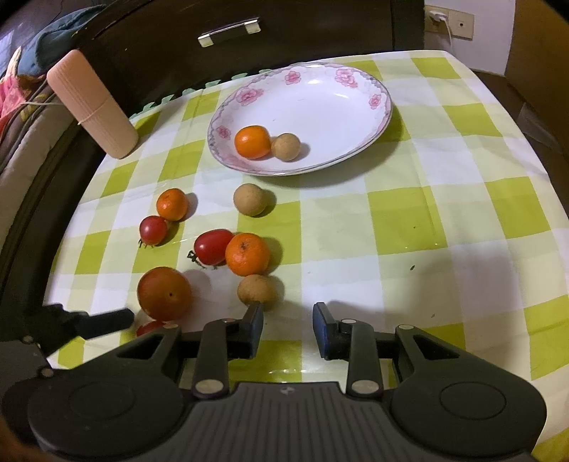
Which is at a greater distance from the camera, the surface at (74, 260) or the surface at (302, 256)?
the surface at (74, 260)

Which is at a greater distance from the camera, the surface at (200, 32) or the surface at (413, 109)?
the surface at (200, 32)

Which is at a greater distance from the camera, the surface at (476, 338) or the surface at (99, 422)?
the surface at (476, 338)

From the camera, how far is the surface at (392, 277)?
approx. 6.9 in

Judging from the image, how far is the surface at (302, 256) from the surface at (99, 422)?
approx. 6.9 in

